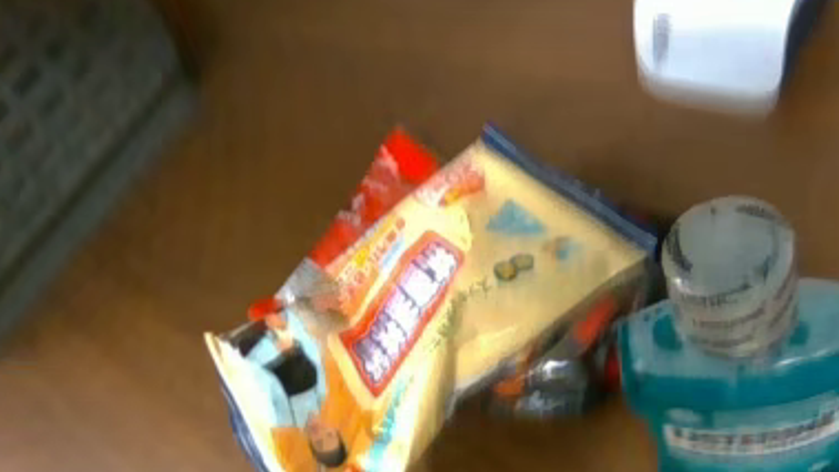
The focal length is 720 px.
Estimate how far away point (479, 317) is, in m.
0.335
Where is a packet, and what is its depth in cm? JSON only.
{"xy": [412, 309], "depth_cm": 35.6}
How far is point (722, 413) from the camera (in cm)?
21.8
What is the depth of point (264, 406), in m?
0.346
